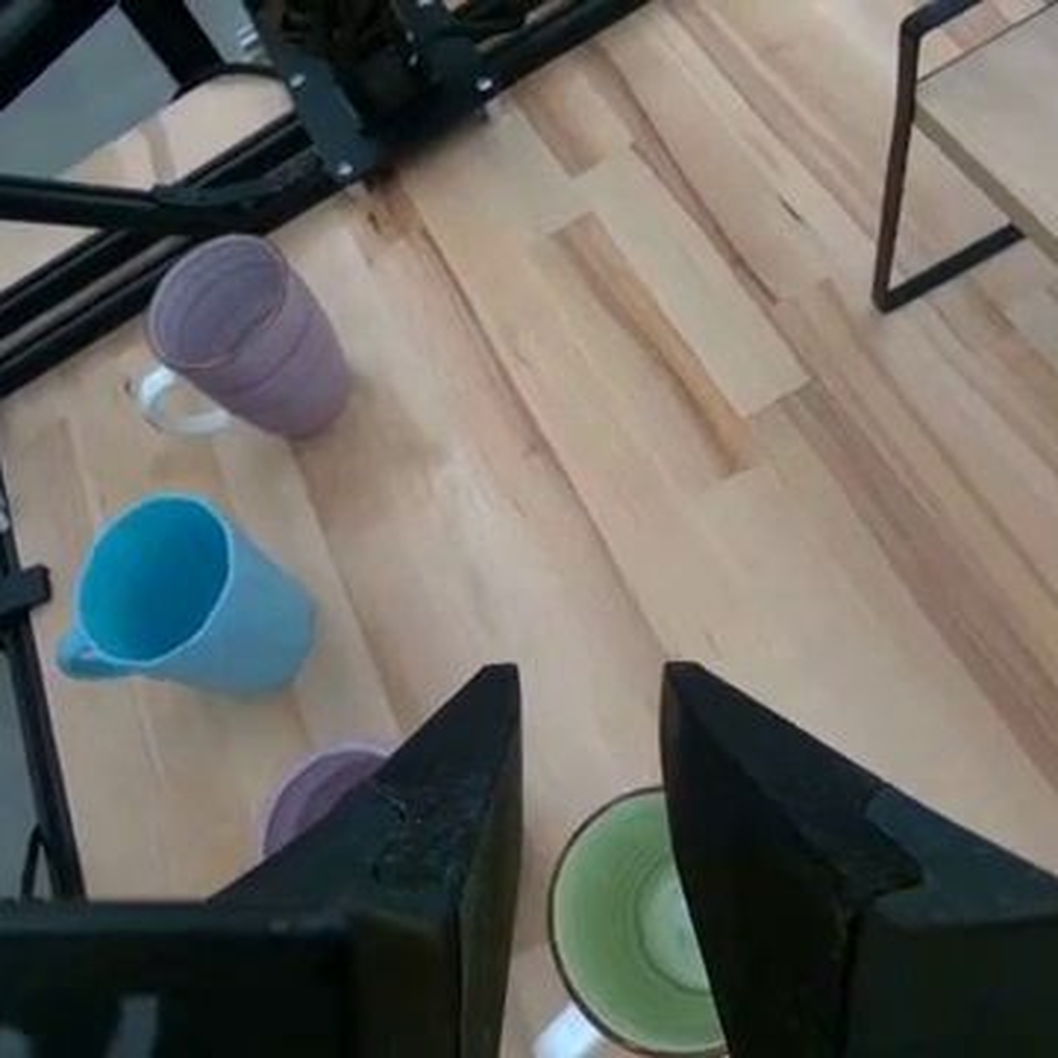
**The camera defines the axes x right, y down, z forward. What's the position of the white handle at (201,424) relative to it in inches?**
-7.1, -2.6, 22.1

